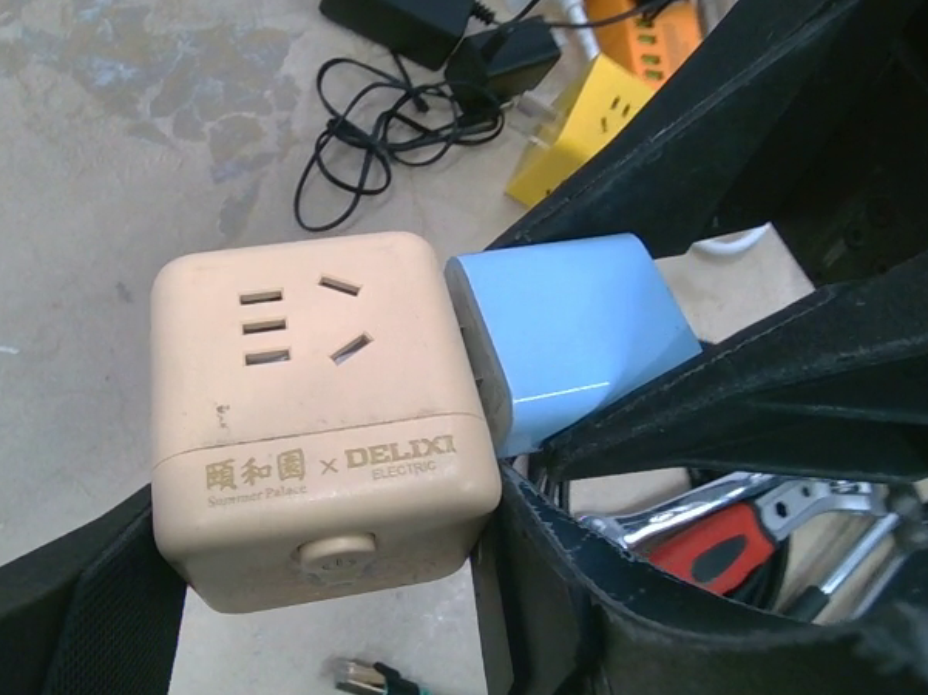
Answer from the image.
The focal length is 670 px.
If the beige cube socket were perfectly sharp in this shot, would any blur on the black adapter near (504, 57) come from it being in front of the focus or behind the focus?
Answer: Behind the focus
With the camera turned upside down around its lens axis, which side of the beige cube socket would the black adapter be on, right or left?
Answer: Left
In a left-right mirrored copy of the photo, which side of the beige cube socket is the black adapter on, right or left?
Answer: Left
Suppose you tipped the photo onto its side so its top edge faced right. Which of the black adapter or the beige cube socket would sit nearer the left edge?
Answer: The beige cube socket
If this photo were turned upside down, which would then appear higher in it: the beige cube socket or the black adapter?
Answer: The beige cube socket
